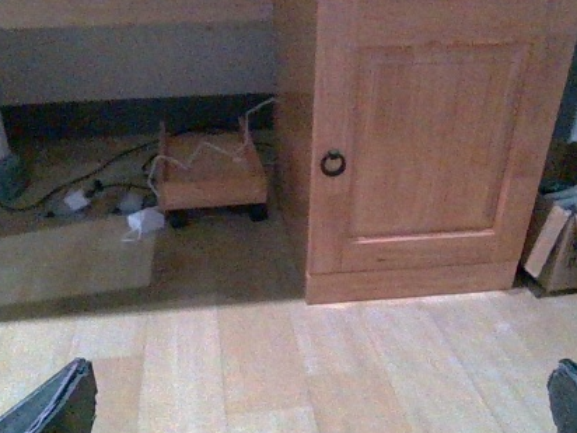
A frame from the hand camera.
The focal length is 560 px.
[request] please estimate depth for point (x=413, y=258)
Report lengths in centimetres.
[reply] 104.8
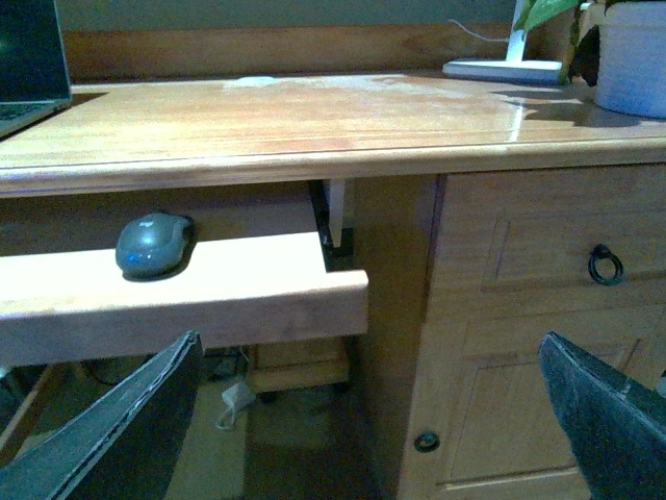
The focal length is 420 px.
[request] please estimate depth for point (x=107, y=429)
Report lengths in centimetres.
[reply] 6.8
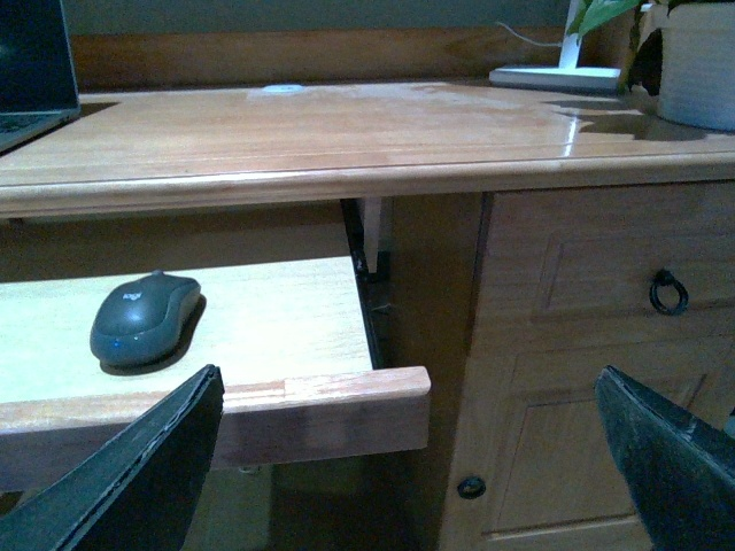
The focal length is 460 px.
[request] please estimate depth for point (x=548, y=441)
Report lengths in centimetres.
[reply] 60.4
